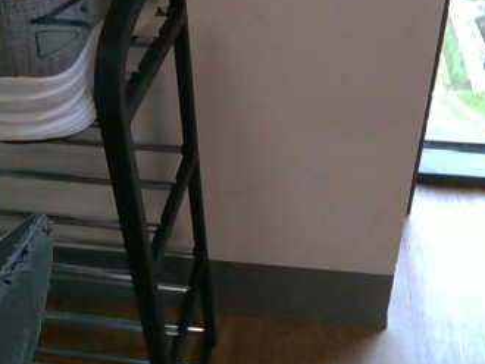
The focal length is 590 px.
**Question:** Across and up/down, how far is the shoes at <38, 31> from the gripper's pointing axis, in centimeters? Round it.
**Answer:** 13 centimeters to the left, 7 centimeters down

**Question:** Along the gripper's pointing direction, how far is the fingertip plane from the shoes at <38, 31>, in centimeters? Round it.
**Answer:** 25 centimeters

